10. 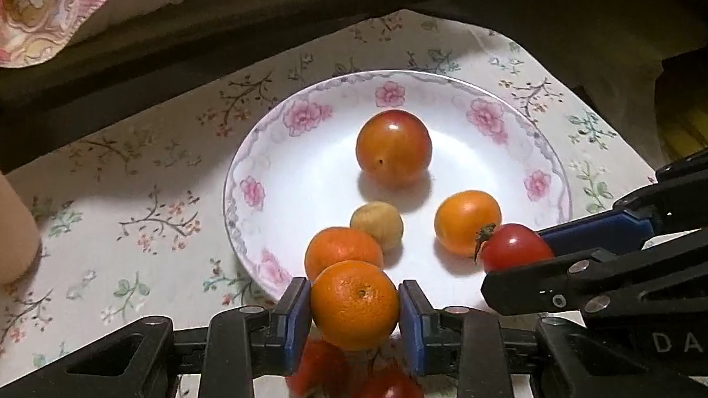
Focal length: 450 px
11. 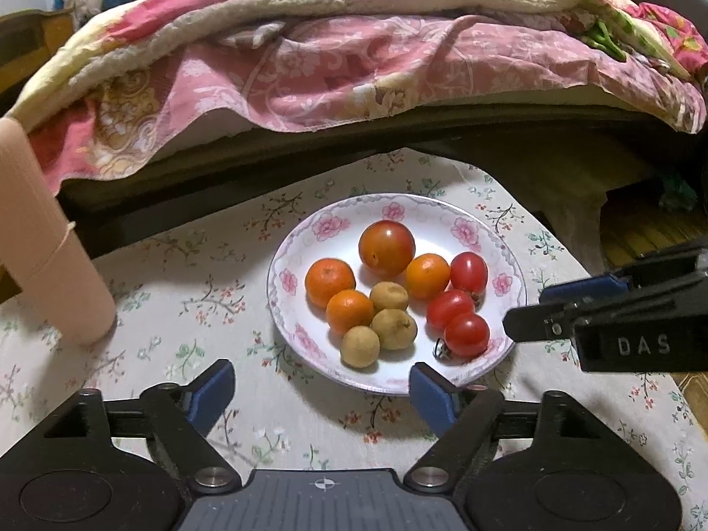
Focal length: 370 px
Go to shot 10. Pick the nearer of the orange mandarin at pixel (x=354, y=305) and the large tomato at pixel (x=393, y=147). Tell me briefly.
Should be the orange mandarin.

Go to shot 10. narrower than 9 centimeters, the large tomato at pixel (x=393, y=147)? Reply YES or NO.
YES.

